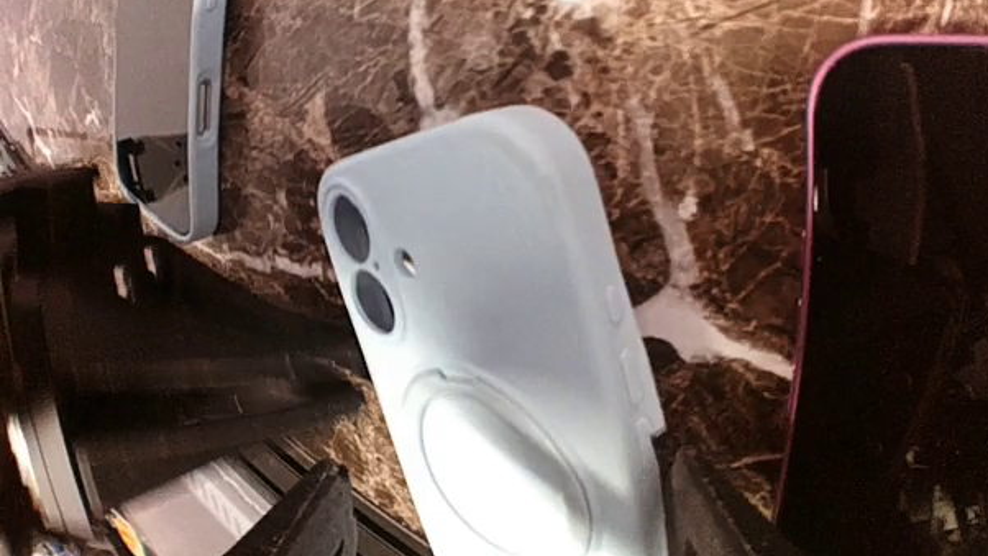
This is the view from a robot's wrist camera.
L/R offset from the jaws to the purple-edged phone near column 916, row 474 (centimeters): right 7
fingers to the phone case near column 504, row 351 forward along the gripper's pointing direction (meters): 0.02
